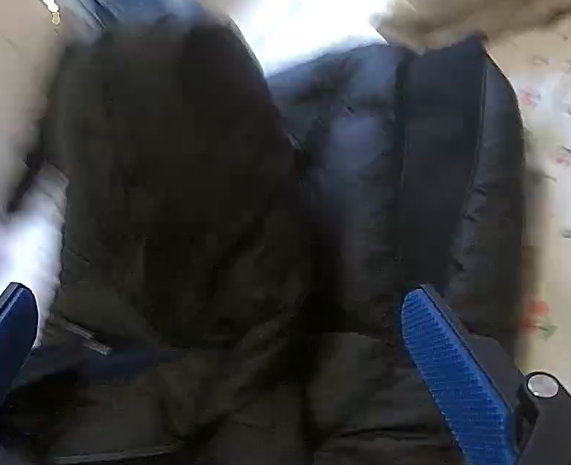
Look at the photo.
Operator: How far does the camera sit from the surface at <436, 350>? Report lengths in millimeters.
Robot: 100 mm
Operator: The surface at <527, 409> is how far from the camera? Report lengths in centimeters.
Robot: 7.1 cm
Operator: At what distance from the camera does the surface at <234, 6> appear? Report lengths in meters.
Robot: 1.010 m
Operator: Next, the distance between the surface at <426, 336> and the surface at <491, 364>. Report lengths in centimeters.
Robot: 2.3 cm
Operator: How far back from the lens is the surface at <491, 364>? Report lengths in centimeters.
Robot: 8.3 cm
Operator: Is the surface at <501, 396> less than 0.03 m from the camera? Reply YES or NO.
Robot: NO
